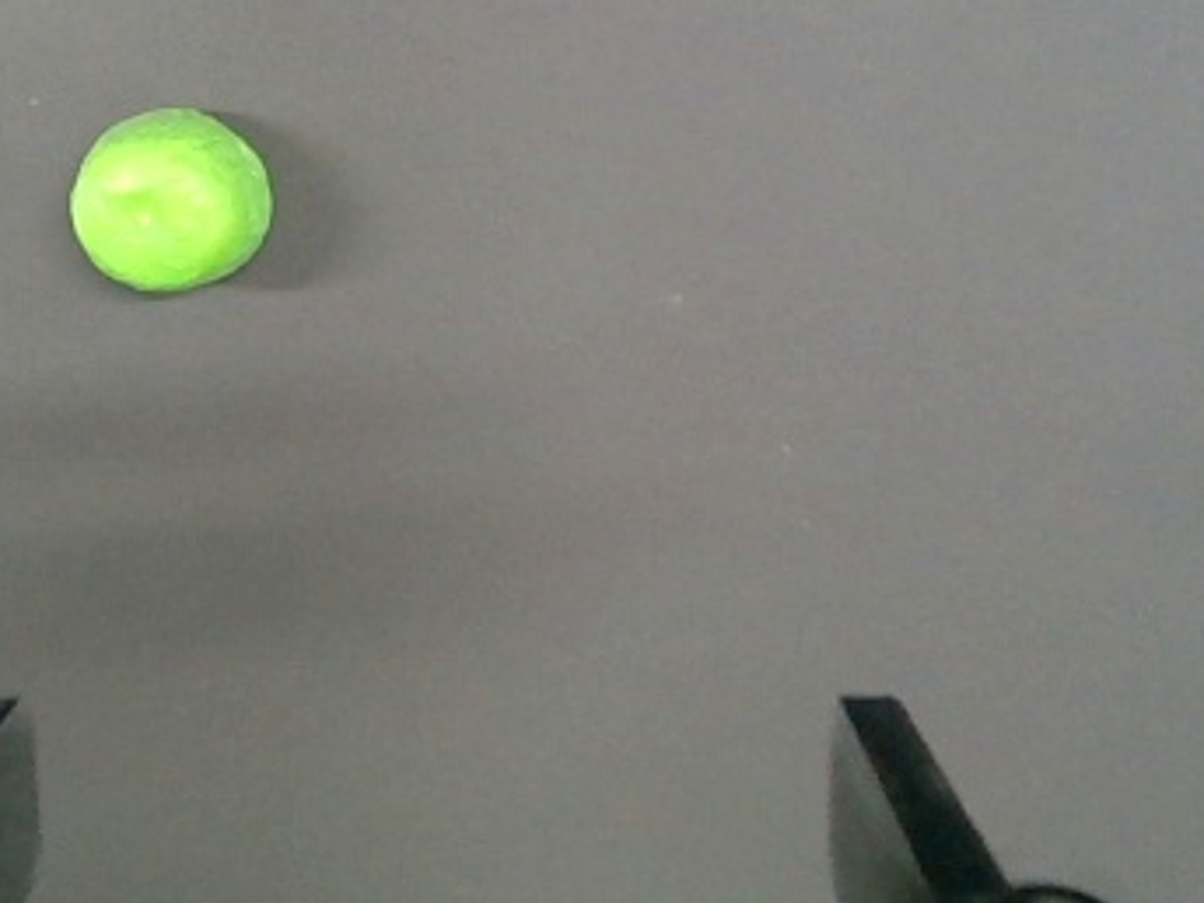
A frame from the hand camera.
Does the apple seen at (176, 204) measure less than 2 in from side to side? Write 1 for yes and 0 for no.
0
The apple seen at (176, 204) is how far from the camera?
That's 0.53 m.
